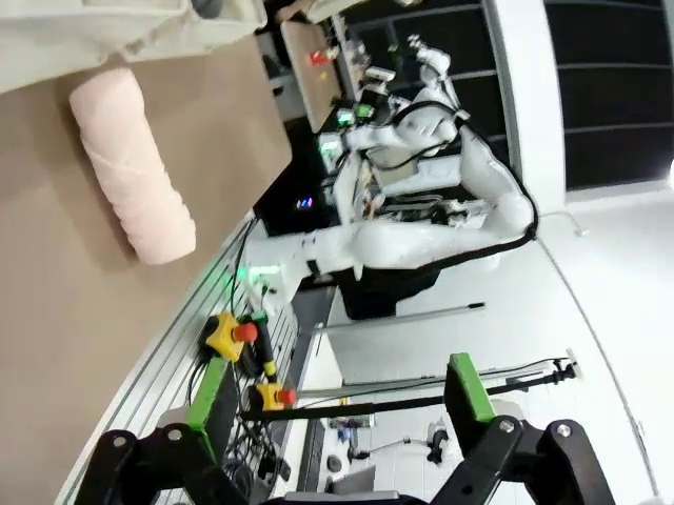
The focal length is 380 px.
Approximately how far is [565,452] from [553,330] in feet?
9.868

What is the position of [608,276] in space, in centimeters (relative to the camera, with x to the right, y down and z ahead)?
(240.3, 15.3, 275.8)

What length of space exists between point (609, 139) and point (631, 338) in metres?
2.372

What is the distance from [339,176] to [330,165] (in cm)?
15.1

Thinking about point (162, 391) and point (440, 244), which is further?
point (440, 244)

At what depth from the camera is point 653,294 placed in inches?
93.95

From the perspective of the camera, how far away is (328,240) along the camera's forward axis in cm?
91.3

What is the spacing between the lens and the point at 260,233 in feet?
3.329

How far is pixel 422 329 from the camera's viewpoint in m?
3.058

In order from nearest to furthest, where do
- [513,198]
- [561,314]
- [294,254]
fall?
[513,198] < [294,254] < [561,314]

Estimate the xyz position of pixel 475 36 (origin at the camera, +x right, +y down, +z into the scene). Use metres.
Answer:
(1.473, -2.355, 3.355)

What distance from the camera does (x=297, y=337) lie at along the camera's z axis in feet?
3.943

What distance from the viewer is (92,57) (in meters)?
0.313

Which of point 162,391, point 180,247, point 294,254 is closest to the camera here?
point 180,247

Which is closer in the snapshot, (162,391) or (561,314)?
(162,391)

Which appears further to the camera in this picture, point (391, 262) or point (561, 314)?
point (561, 314)

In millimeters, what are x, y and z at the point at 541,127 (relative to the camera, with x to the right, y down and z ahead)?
(2175, -1387, 3454)

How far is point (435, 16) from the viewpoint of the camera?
334.1 centimetres

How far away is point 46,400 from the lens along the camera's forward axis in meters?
0.240

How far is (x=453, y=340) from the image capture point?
2.868 metres

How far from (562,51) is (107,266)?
4.274m

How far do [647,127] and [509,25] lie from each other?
1.992 meters

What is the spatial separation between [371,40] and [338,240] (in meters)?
3.527
